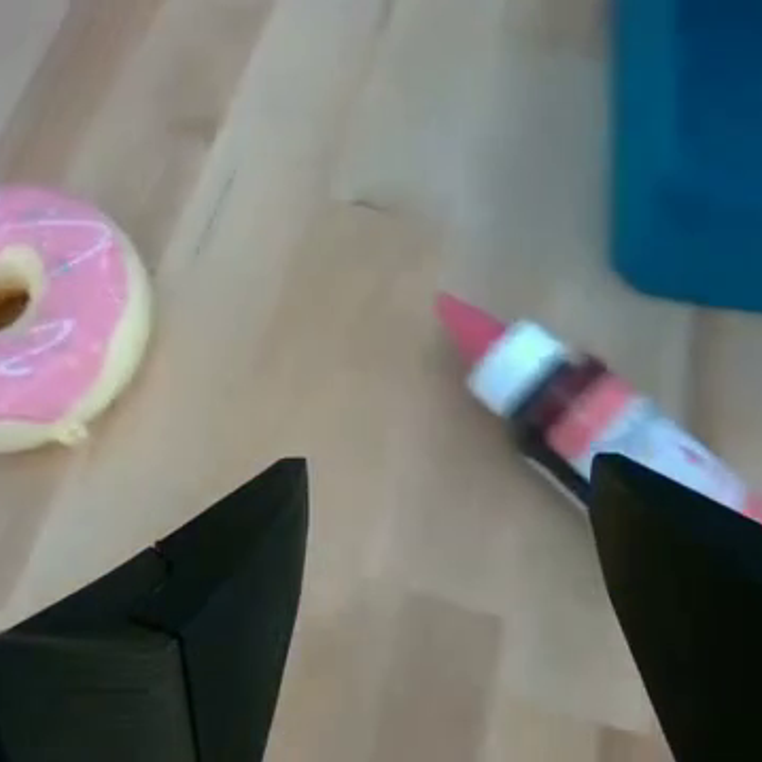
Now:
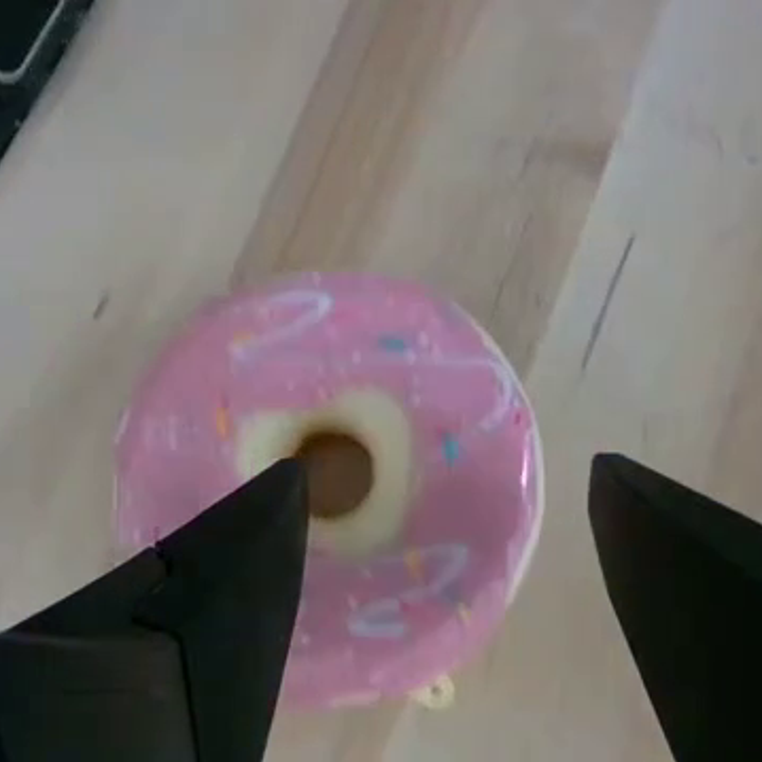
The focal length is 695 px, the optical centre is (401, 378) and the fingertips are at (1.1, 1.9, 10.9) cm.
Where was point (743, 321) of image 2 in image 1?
[303, 214]
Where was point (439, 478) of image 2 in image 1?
[57, 285]
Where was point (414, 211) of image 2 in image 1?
[83, 166]
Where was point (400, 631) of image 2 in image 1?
[26, 370]
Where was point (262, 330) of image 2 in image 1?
out of view
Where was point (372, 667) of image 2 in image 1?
[9, 393]
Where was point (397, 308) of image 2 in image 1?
[37, 197]
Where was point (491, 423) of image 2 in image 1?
[92, 252]
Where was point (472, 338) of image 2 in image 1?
[84, 211]
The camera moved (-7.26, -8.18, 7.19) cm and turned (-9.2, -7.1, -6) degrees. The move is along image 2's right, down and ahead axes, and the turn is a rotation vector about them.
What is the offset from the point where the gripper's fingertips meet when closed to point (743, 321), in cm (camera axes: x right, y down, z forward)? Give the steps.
In image 1: (303, 214)
Lens distortion: small
Corrected for the turn = (303, 214) rotated by (9.2, 7.1, 6) degrees = (411, 87)
Disparity in x = 411 - 743 = -332 px
Pixels from centre = 411 - 401 = 10 px
Depth = (focal length * move right - pixels from centre * move ahead) / disparity = (695 * (-7.26) - 10 * 7.19) / (-332) = (-5045.7 - 71.9) / (-332) = -5117.6 / (-332) = 15.4 cm
Right of the camera = (x - centre x) * depth / focal length = (743 - 401) * 15.4 / 695 = 7.6 cm
Down from the camera = (y - centre y) * depth / focal length = (321 - 378) * 15.4 / 695 = -1.3 cm
From the fingertips = (right, down, depth) - fingertips = (7.6, -1.3, 15.4) - (1.1, 1.9, 10.9) = (6.5, -3.2, 4.5) cm
If I closed now, would that point be between the fingertips? no
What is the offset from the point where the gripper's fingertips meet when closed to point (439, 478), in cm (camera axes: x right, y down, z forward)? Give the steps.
In image 1: (57, 285)
Lens distortion: small
Corrected for the turn = (57, 285) rotated by (9.2, 7.1, 6) degrees = (165, 145)
Disparity in y = 145 - 478 = -333 px
Pixels from centre = 145 - 378 = -233 px
Depth = (focal length * move down - pixels from centre * move ahead) / disparity = (695 * (-8.18) - (-233) * 7.19) / (-333) = (-5685.1 - (-1675.27)) / (-333) = -4009.83 / (-333) = 12.0 cm
Right of the camera = (x - centre x) * depth / focal length = (439 - 401) * 12.0 / 695 = 0.7 cm
Down from the camera = (y - centre y) * depth / focal length = (478 - 378) * 12.0 / 695 = 1.7 cm
From the fingertips = (right, down, depth) - fingertips = (0.7, 1.7, 12.0) - (1.1, 1.9, 10.9) = (-0.4, -0.2, 1.1) cm
If I closed now, would that point be between the fingertips? maybe
